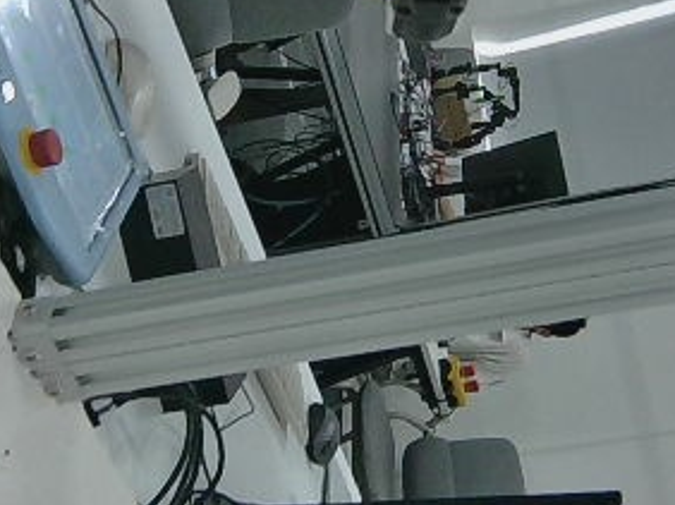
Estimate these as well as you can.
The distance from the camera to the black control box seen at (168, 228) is 106.0 cm.
